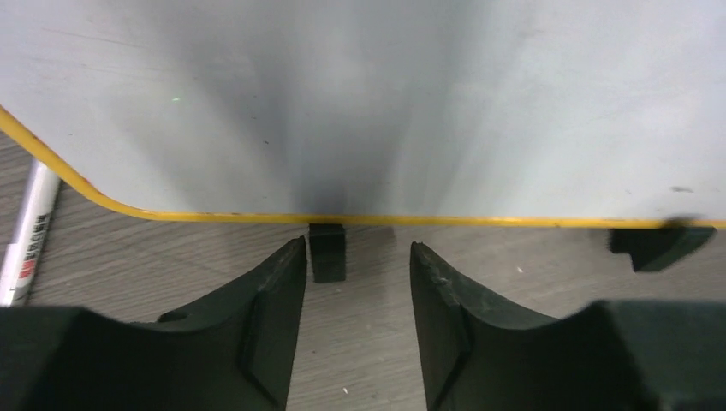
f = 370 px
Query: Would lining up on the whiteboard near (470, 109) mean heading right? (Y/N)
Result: Y
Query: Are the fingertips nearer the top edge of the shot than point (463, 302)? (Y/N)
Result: Y
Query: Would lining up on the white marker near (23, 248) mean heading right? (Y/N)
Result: N
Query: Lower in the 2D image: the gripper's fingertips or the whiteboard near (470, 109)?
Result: the gripper's fingertips
